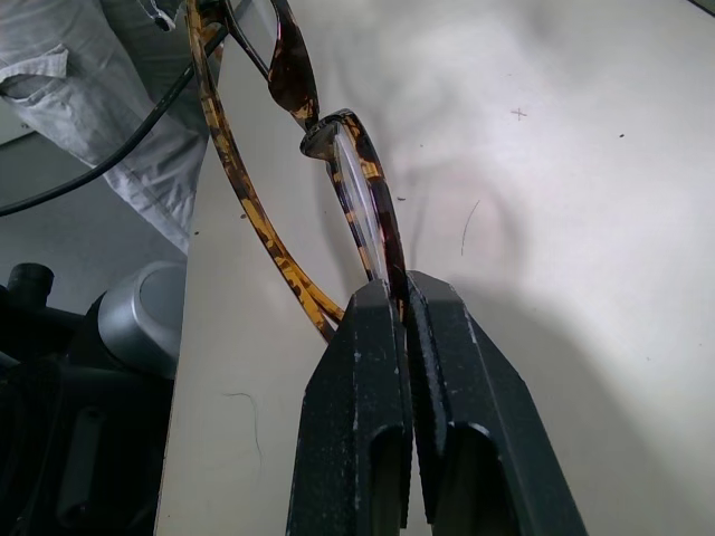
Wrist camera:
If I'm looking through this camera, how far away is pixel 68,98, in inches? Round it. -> 26 in from the camera.
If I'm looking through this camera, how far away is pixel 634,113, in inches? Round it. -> 5 in from the camera.
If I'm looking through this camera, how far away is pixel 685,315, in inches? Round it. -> 3 in from the camera.
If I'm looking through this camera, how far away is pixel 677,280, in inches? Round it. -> 4 in from the camera.
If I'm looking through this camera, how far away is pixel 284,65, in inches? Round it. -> 5 in from the camera.
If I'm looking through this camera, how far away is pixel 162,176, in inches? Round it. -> 32 in from the camera.
